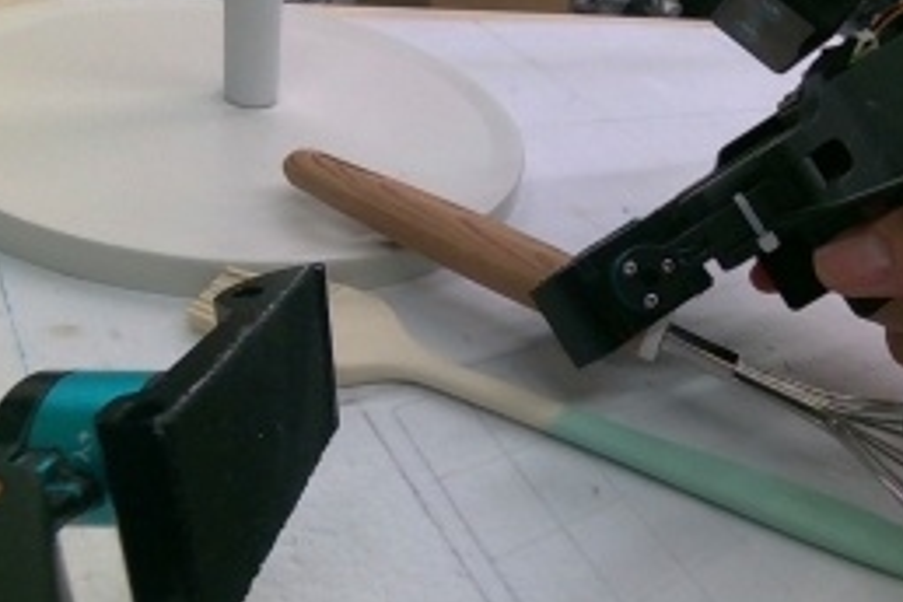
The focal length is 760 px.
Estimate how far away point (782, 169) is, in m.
0.184
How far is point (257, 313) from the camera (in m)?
0.069
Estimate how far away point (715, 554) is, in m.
0.181
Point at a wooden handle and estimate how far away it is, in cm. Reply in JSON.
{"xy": [470, 243], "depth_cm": 21.2}
